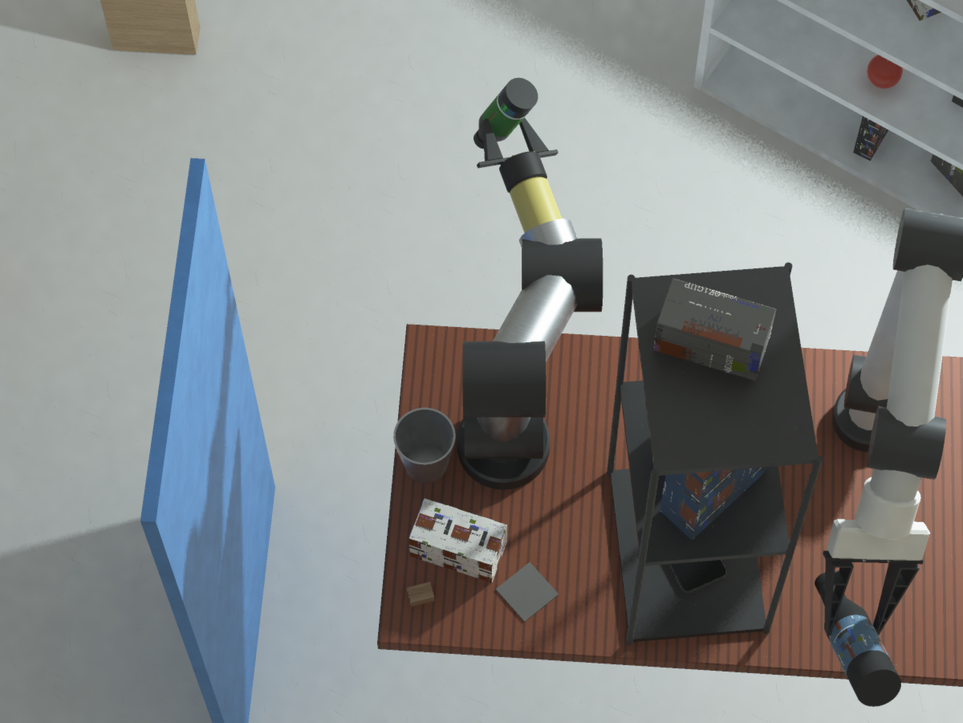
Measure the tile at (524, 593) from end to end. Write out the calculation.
Physical span ≈ 6.3 cm
Endpoints: (510, 606), (543, 577)
Span in the image = √((543 − 510)² + (606 − 577)²) = 44 px
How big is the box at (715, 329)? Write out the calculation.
Physical span ≈ 13.2 cm
Endpoints: (660, 313), (767, 345)
Span in the image = √((767 − 660)² + (345 − 313)²) = 112 px
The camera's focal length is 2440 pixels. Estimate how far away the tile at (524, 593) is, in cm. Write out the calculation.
Distance from the camera = focal length × physical span ÷ span in the image = 2440 × 6.3 ÷ 44 = 349.4 cm
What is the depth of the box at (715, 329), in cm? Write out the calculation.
Distance from the camera = focal length × physical span ÷ span in the image = 2440 × 13.2 ÷ 112 = 287.6 cm
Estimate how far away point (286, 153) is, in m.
4.684
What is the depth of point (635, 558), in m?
3.545
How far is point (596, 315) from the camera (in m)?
4.532
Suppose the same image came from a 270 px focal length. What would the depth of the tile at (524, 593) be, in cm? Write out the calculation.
Distance from the camera = focal length × physical span ÷ span in the image = 270 × 6.3 ÷ 44 = 38.7 cm
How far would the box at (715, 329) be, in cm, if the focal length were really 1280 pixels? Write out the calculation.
Distance from the camera = focal length × physical span ÷ span in the image = 1280 × 13.2 ÷ 112 = 150.9 cm
